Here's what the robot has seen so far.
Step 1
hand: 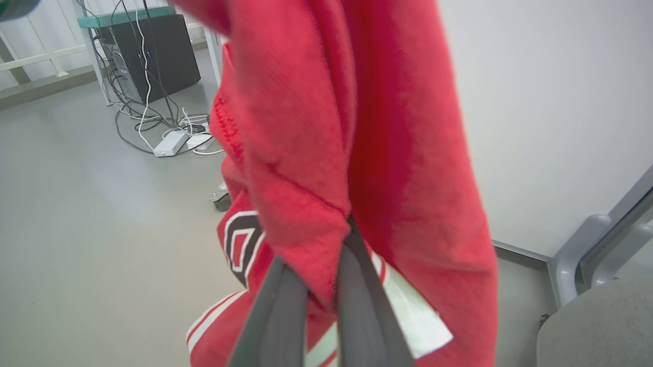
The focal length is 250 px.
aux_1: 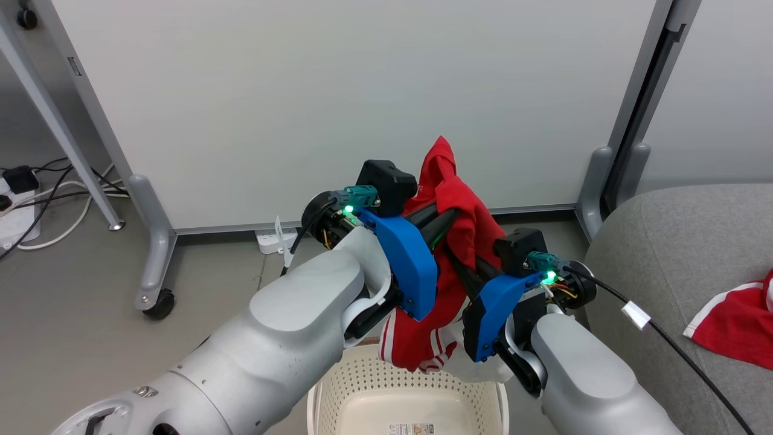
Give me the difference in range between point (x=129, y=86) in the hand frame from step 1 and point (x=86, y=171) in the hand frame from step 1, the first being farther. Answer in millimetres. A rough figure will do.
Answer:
The difference in camera distance, point (x=129, y=86) in the hand frame from step 1 minus point (x=86, y=171) in the hand frame from step 1, is 472 millimeters.
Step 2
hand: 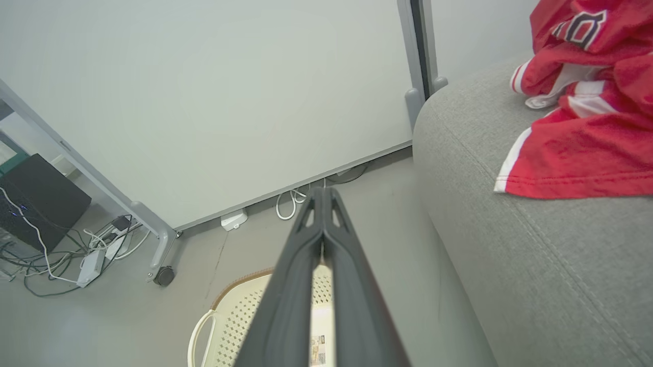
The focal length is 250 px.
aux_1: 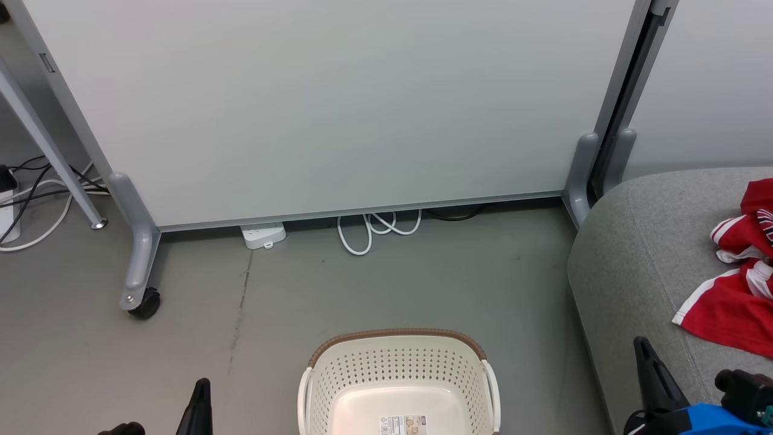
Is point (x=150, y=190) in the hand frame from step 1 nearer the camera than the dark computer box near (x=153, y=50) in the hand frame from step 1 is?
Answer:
yes
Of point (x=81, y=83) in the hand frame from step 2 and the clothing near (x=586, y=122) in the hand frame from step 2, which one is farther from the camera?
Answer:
As for the clothing near (x=586, y=122) in the hand frame from step 2 and point (x=81, y=83) in the hand frame from step 2, the farther away is point (x=81, y=83) in the hand frame from step 2.
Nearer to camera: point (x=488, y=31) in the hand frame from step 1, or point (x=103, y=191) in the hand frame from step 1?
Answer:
Between point (x=488, y=31) in the hand frame from step 1 and point (x=103, y=191) in the hand frame from step 1, the one closer to the camera is point (x=488, y=31) in the hand frame from step 1.
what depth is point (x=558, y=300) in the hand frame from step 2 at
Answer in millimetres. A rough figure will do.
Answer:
Seen from the camera, point (x=558, y=300) in the hand frame from step 2 lies at a depth of 177 millimeters.
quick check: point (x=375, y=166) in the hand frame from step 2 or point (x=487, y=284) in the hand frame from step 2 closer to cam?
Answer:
Of point (x=375, y=166) in the hand frame from step 2 and point (x=487, y=284) in the hand frame from step 2, nearest the camera position is point (x=487, y=284) in the hand frame from step 2.
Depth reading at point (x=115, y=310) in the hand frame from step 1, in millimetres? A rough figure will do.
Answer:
From the lens, point (x=115, y=310) in the hand frame from step 1 is about 587 millimeters away.
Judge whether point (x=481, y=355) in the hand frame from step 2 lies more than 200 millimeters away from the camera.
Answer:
yes
